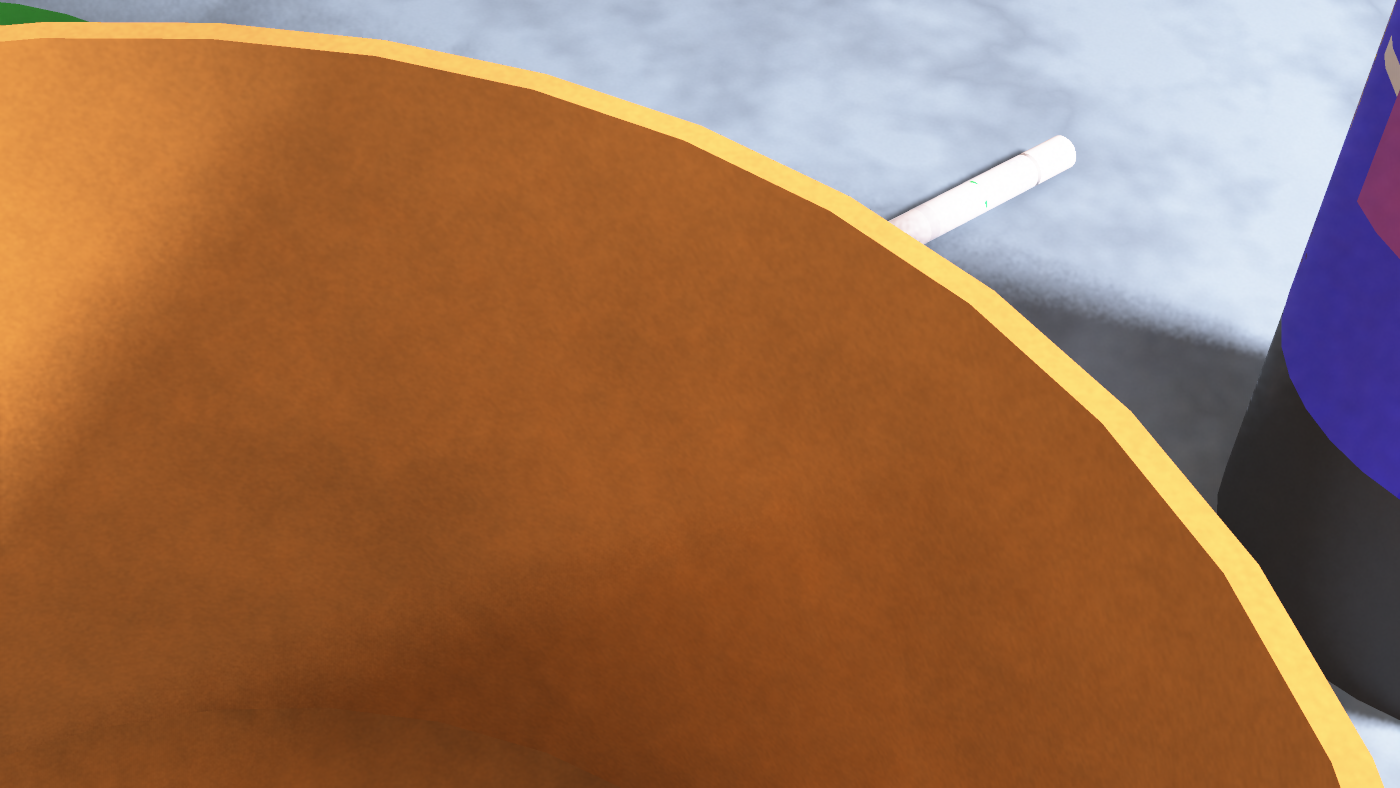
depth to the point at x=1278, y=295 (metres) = 0.331
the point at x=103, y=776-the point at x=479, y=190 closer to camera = point at x=479, y=190
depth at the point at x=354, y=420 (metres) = 0.209
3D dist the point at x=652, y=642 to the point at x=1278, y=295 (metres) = 0.170
